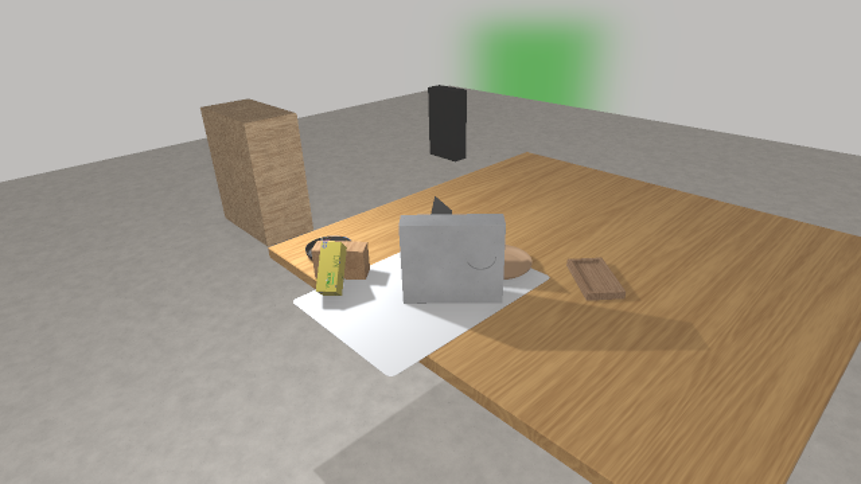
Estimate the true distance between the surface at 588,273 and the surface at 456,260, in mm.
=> 300 mm
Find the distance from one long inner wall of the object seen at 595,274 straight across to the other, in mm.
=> 58 mm
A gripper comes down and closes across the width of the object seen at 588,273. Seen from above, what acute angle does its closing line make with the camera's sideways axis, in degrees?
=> 2 deg
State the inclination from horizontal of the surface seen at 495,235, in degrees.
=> 90 deg
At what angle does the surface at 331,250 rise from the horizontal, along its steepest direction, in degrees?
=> 46 deg
